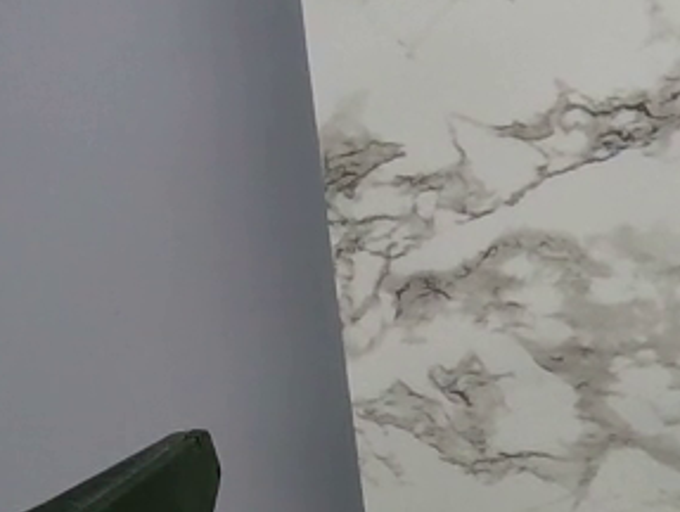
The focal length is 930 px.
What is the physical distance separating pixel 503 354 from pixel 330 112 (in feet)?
0.376

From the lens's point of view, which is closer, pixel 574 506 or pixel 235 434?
pixel 574 506

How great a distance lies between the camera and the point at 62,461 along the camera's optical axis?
318 millimetres

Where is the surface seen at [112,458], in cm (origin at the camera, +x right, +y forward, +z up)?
(-7.8, 33.0, -7.1)

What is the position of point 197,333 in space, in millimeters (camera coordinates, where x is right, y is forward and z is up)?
(-53, 360, -30)

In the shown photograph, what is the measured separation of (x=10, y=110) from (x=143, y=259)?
64mm

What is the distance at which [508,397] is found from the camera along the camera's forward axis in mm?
312

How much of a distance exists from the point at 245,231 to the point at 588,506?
0.173 m

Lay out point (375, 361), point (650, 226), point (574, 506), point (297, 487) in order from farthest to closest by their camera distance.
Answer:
point (297, 487)
point (375, 361)
point (574, 506)
point (650, 226)

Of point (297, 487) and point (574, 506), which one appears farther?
point (297, 487)

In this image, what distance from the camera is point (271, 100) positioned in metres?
0.395

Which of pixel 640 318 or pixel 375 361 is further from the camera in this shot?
pixel 375 361

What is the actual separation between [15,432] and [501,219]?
0.171m

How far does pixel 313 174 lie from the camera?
406 millimetres

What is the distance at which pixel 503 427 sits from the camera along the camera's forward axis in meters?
0.314

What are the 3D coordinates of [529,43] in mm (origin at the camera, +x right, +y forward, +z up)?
(61, 300, 67)

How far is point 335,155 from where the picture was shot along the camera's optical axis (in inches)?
14.22

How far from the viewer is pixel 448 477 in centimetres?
33.2

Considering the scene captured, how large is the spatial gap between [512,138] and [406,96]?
0.048 meters

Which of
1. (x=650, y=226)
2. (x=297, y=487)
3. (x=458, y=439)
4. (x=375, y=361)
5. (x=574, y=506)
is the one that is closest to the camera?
(x=650, y=226)

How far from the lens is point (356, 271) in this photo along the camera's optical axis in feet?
1.172

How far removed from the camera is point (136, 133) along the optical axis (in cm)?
35.1

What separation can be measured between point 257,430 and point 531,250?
0.457ft
